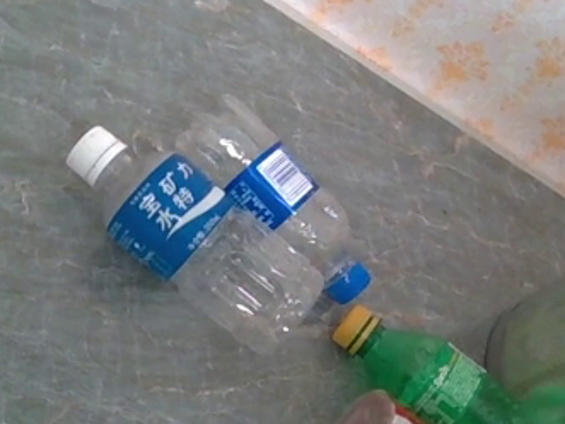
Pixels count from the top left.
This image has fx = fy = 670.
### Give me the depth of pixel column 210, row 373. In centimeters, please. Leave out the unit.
39.6

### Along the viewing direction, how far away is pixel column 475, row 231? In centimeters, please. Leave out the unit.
60.1

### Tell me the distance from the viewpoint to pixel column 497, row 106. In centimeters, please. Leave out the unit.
70.0

